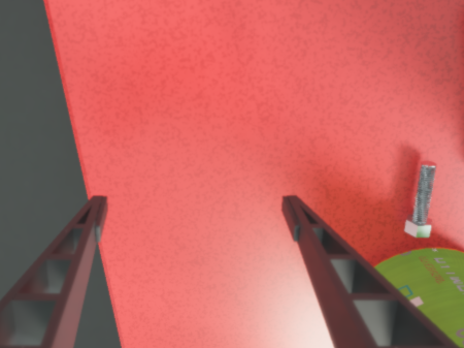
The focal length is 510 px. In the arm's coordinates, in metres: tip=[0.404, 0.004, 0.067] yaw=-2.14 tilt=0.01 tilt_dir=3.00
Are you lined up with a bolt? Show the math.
Bolt: pixel (422, 202)
Going straight down, the gripper lands at: (191, 164)
Gap right in the picture ≈ 0.093 m
Gap up in the picture ≈ -0.014 m
Picture right, in the arm's axes = (cos(yaw), sin(yaw)) = (cos(-2.14), sin(-2.14)) = (-0.539, -0.842)
Picture up, in the arm's axes = (-sin(yaw), cos(yaw)) = (0.842, -0.539)
Move = gap right × picture right + gap up × picture up = 0.093 × (-0.539, -0.842) + (-0.014) × (0.842, -0.539) = (-0.062, -0.071) m
Target = tip + move = (0.404, 0.004) + (-0.062, -0.071) = (0.342, -0.067) m
Distance to move = √((-0.062)² + (-0.071)²) = 0.094 m
Lined up (within 0.02 m)? 0.094 ≥ 0.02, so no
